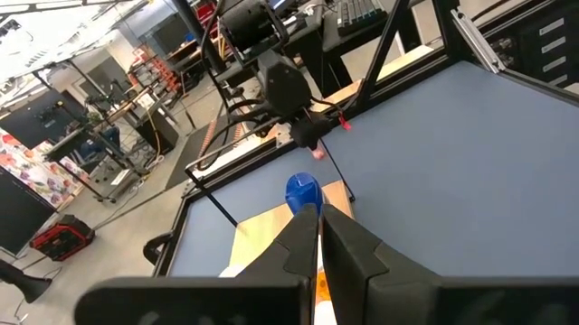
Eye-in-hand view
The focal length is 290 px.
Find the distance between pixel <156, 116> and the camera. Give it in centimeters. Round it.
393 cm

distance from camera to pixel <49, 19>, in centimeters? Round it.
355 cm

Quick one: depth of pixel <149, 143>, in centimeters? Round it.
393 cm

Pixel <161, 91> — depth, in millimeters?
4260 mm

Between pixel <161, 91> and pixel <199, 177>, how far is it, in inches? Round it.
156 in

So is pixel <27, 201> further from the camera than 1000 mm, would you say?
yep

